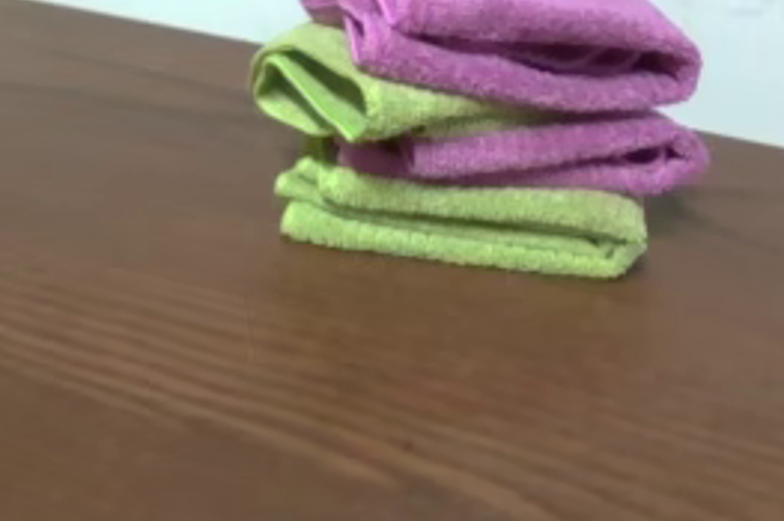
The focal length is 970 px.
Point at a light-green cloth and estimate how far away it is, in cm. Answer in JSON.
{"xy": [558, 233], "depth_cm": 42.6}
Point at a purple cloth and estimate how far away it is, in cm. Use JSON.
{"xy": [490, 19], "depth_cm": 36.8}
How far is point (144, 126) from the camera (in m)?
0.52
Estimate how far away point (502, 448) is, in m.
0.34
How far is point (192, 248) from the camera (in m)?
0.43
